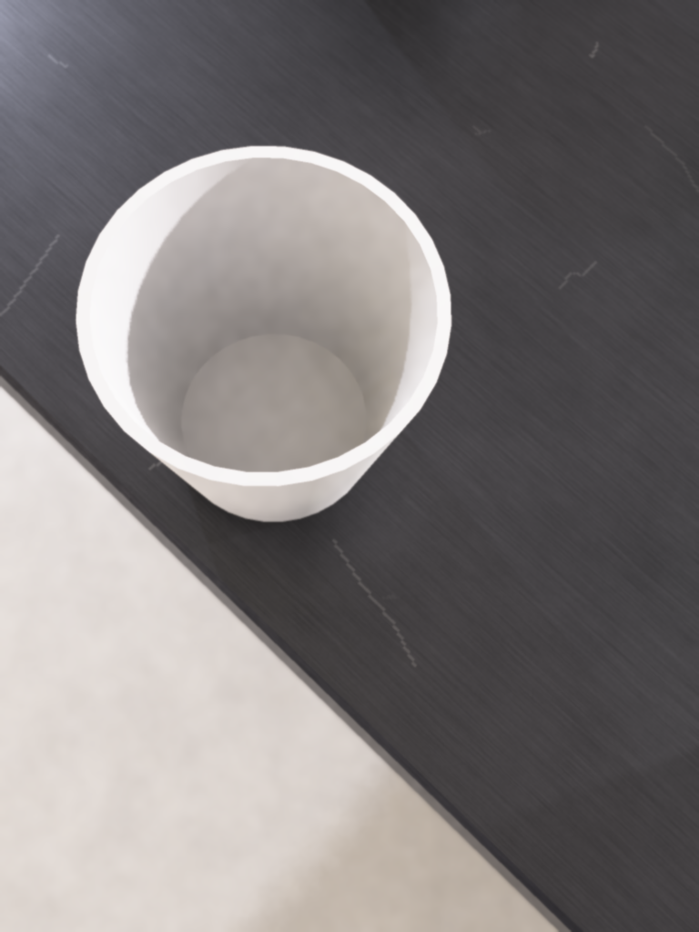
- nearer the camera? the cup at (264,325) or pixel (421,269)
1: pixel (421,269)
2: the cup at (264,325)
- 1: pixel (421,269)
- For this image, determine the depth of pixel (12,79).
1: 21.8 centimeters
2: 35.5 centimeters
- 2: 35.5 centimeters
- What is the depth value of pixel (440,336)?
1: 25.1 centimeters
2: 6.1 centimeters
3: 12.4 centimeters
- 1: 25.1 centimeters
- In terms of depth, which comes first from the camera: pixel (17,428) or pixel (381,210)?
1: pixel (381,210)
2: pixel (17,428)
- 1: pixel (381,210)
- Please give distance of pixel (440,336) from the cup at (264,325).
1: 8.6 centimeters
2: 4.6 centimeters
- 1: 8.6 centimeters
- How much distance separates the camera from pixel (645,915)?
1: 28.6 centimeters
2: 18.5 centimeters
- 1: 28.6 centimeters
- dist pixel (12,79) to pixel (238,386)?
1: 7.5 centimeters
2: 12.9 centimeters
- 2: 12.9 centimeters
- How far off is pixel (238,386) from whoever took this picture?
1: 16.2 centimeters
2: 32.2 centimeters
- 2: 32.2 centimeters
